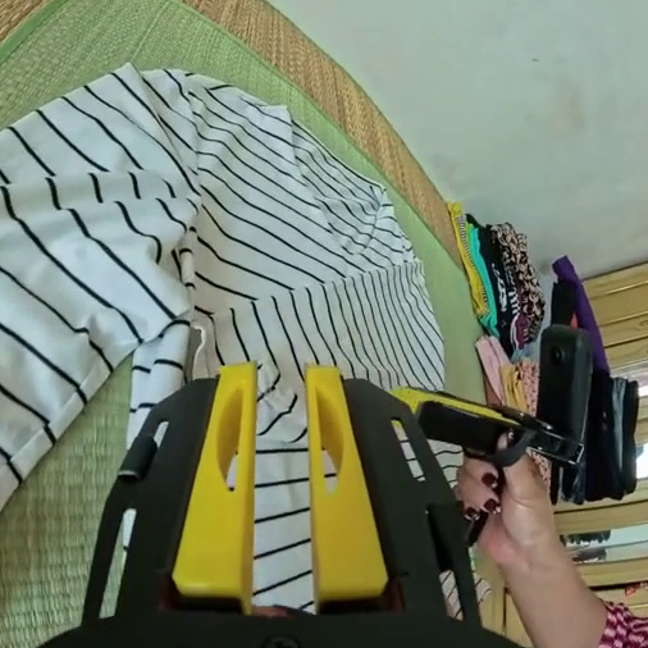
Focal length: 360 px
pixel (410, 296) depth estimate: 52.0 centimeters
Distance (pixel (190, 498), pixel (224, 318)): 16.9 centimeters
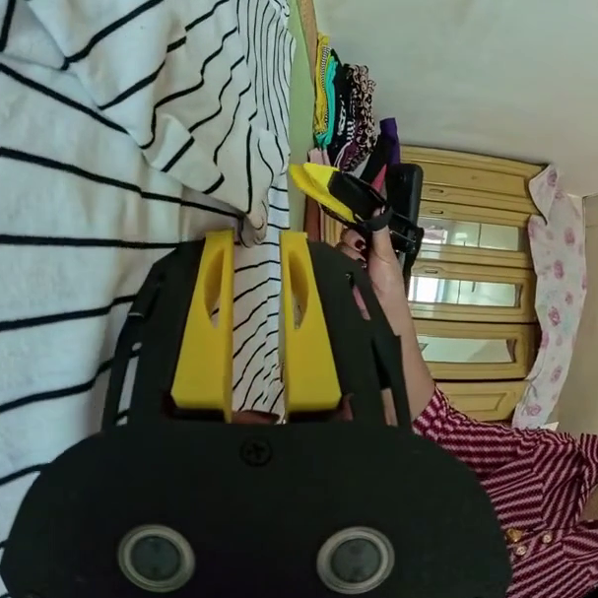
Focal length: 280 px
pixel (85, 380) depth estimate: 6.5 centimeters
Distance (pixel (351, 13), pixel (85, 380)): 99.5 centimeters
